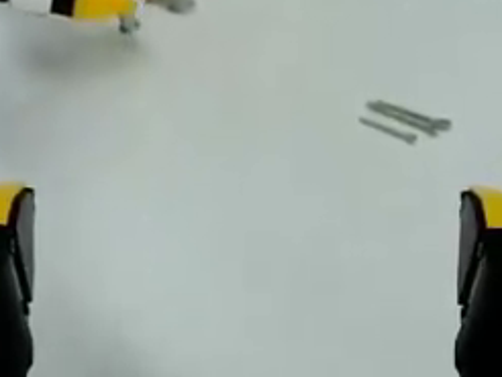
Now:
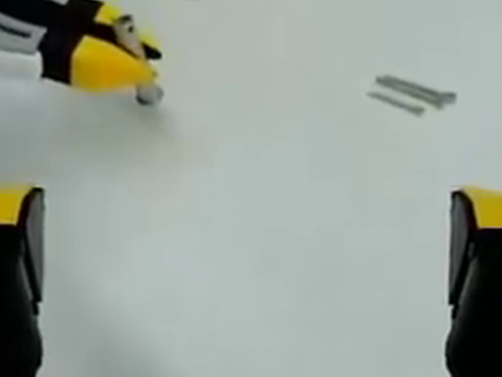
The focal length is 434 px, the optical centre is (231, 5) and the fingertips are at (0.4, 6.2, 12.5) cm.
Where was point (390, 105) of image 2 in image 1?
[382, 132]
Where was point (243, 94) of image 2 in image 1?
[231, 115]
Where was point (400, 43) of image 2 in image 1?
[395, 62]
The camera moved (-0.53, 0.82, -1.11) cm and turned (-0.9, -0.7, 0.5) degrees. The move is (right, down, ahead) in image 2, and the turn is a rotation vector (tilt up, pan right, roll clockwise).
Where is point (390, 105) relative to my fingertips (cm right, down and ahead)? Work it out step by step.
Match in image 1: (382, 132)
Lens distortion: too large to triangulate
Depth by eye ≈ 26.3 cm
Right of the camera ≈ 10.3 cm
Down from the camera ≈ 6.5 cm
From the fingertips = (right, down, depth) - fingertips = (10.3, 6.5, 26.3) - (0.4, 6.2, 12.5) = (9.9, 0.3, 13.8) cm
Between the fingers? no
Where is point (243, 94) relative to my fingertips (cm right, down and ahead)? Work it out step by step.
Match in image 1: (231, 115)
Lens distortion: too large to triangulate
Depth by eye ≈ 29.1 cm
Right of the camera = (x - centre x) × depth / focal length = (243 - 231) × 29.1 / 434 = 0.8 cm
Down from the camera = (y - centre y) × depth / focal length = (94 - 5) × 29.1 / 434 = 6.0 cm
From the fingertips = (right, down, depth) - fingertips = (0.8, 6.0, 29.1) - (0.4, 6.2, 12.5) = (0.4, -0.2, 16.6) cm
Between the fingers? no
